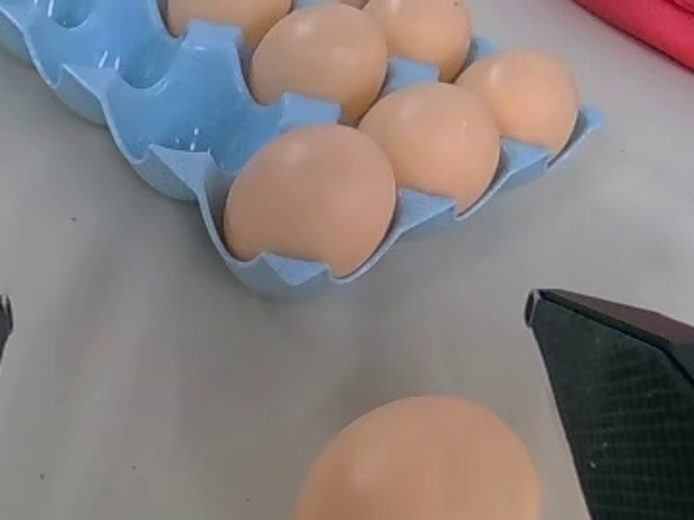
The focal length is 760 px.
Operator: How far away from the viewer does the surface at column 606, row 18 sit, in centimetres?
Robot: 43.4
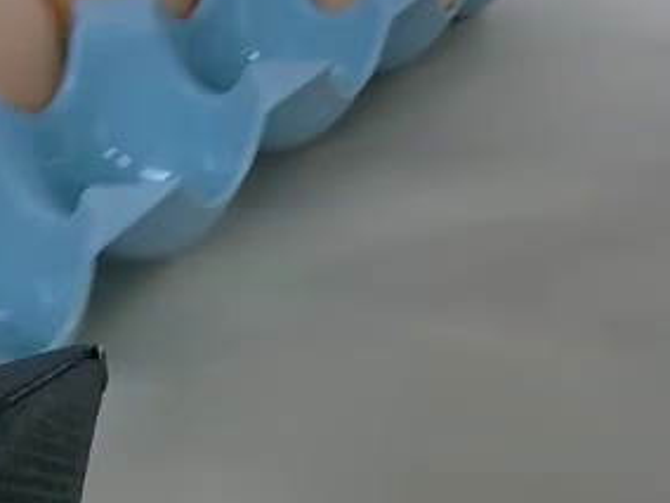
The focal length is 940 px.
Operator: How far away from the viewer does the surface at column 74, row 407 sit, in centimetres?
Robot: 9.3
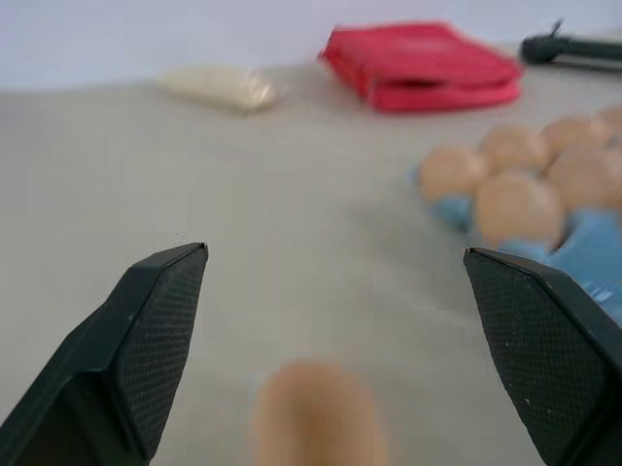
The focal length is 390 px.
Operator: How far away from the viewer does the surface at column 485, row 302 sit, in centimetres?
Robot: 9.2
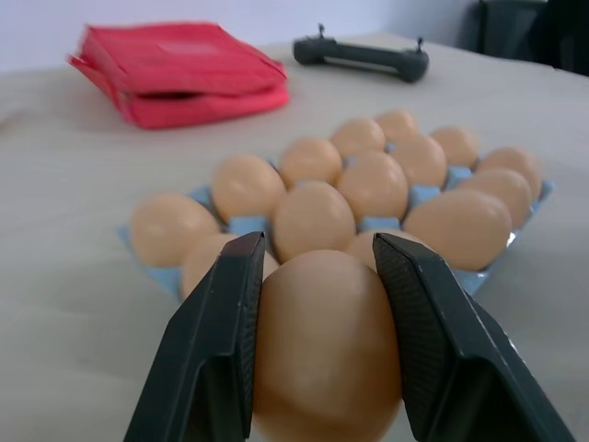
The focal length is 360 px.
Operator: How far away from the viewer does the surface at column 352, row 405 sit, in centimetres?
Robot: 7.1
